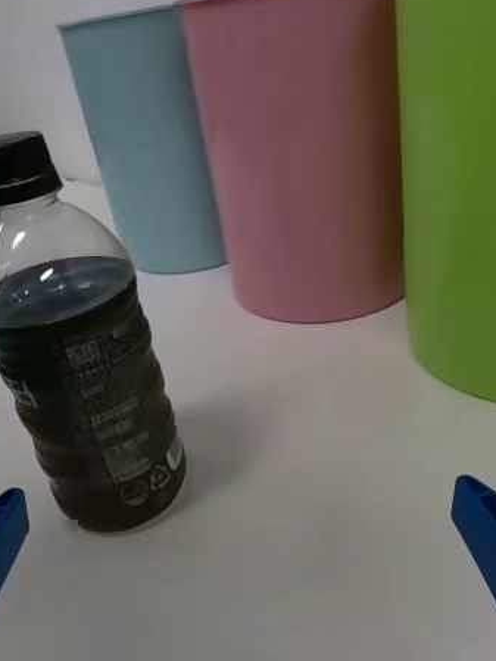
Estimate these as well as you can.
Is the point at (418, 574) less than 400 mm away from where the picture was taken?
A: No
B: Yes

B: Yes

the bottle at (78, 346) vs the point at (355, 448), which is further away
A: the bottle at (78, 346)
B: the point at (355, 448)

B: the point at (355, 448)

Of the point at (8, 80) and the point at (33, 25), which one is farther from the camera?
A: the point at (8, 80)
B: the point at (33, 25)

A: the point at (8, 80)

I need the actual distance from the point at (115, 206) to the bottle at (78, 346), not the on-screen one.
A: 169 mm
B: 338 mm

B: 338 mm

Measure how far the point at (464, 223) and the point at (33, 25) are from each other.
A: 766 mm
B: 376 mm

A: 766 mm

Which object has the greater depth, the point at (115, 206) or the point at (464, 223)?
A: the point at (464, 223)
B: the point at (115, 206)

B: the point at (115, 206)

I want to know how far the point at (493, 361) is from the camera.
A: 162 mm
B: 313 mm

B: 313 mm

